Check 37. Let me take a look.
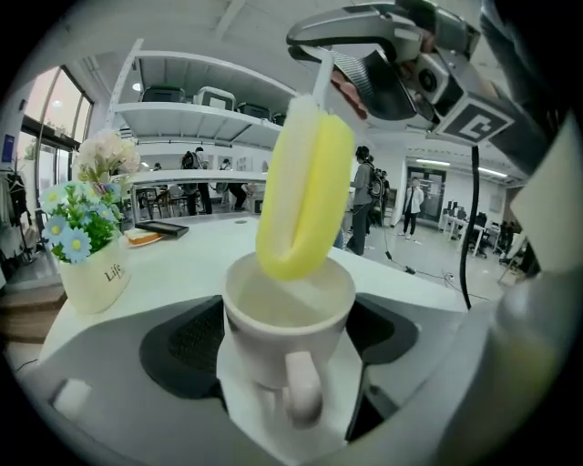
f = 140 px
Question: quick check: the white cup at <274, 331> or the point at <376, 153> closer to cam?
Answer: the white cup at <274, 331>

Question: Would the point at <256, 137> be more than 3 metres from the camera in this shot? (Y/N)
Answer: N

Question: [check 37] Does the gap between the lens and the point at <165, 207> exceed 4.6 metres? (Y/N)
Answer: N

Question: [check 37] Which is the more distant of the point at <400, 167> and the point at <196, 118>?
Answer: the point at <400, 167>

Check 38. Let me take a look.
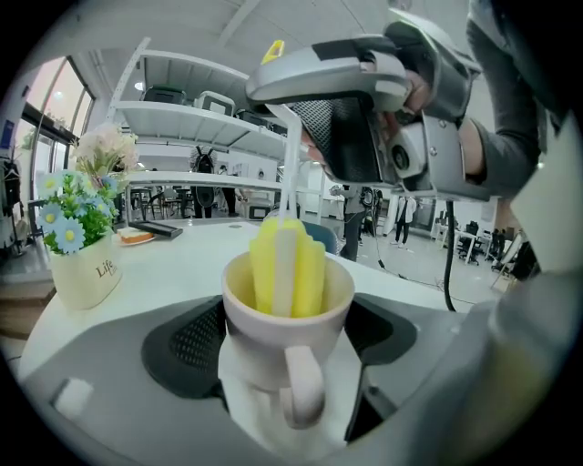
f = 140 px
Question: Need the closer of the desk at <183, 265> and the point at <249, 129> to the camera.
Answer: the desk at <183, 265>

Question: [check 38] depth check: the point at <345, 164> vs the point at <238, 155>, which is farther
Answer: the point at <238, 155>

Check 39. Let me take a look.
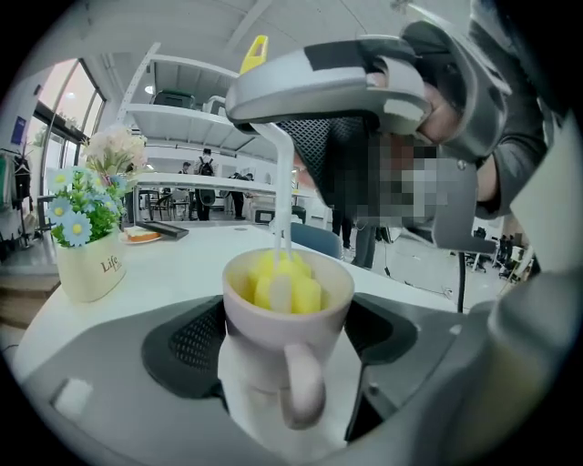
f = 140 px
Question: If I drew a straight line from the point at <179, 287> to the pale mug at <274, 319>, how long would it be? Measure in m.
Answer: 0.218 metres

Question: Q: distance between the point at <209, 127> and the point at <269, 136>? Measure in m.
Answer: 1.164 metres

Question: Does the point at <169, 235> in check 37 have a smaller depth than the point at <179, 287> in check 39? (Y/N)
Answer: N

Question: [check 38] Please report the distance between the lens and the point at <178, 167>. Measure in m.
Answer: 4.478 metres

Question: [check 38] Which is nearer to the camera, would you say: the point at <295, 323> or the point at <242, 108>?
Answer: the point at <295, 323>

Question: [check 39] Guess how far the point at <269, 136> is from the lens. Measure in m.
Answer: 0.080 metres

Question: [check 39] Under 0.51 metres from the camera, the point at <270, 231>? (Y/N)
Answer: N

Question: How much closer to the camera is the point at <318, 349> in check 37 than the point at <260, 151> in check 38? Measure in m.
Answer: 1.406 metres

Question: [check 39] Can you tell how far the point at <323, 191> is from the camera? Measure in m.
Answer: 0.102 metres

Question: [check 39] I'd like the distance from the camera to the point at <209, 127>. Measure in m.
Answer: 0.793 metres

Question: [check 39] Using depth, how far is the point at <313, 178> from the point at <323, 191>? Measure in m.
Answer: 0.013 metres

